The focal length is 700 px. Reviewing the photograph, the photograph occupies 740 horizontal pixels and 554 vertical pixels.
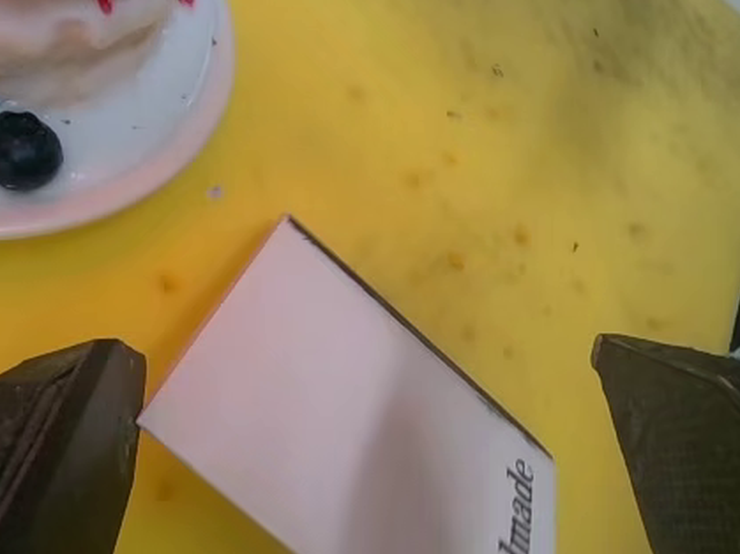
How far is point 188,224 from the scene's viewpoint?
140 millimetres

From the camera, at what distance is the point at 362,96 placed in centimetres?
19.3

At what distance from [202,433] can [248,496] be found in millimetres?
12

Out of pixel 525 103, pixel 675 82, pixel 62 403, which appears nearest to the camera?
pixel 62 403

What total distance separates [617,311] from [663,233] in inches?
1.88

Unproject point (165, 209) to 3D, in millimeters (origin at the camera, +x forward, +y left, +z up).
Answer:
(138, 42, 14)

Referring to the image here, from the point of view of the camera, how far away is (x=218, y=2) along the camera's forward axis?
0.154 meters

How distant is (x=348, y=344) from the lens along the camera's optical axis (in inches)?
5.36

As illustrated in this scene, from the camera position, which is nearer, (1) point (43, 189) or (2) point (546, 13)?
(1) point (43, 189)

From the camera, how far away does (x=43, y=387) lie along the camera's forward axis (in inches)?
2.88

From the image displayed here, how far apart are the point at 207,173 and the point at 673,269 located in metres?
0.164

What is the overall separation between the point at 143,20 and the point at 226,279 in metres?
0.050

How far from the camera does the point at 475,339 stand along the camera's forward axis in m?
0.176

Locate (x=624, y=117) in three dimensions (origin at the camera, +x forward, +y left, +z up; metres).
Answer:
(0.269, -0.094, 0.060)

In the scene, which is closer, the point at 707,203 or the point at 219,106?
the point at 219,106

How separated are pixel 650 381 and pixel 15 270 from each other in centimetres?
10.2

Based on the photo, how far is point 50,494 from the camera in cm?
5.9

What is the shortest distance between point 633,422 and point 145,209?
3.76 inches

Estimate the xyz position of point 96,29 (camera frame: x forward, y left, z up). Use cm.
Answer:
(10.8, 4.4, 4.0)

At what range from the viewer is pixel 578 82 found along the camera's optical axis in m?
0.262

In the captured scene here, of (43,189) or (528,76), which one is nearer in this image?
(43,189)

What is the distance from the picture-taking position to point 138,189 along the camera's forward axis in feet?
0.404

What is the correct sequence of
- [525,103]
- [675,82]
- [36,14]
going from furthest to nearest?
[675,82], [525,103], [36,14]
